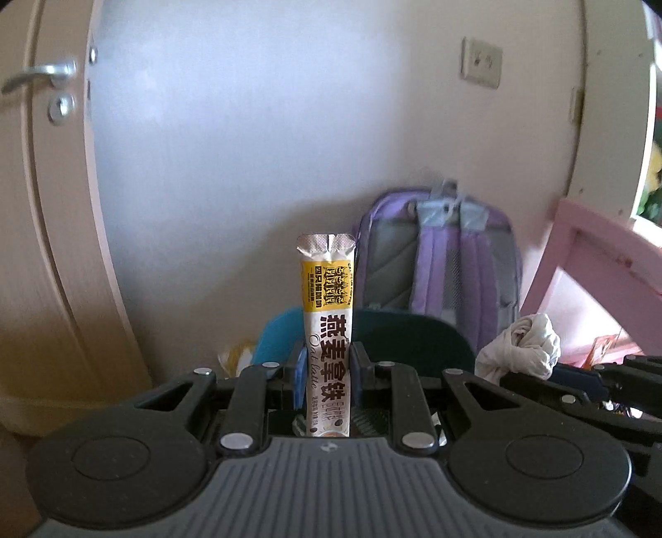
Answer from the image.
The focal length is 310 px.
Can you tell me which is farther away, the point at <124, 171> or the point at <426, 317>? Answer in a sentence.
Between the point at <124, 171> and the point at <426, 317>, the object deeper in the scene is the point at <124, 171>.
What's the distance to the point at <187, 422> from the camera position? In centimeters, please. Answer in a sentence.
The z-distance from the camera to the point at <187, 422> is 6.3 centimetres.
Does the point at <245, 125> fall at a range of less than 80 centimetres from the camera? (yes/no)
yes
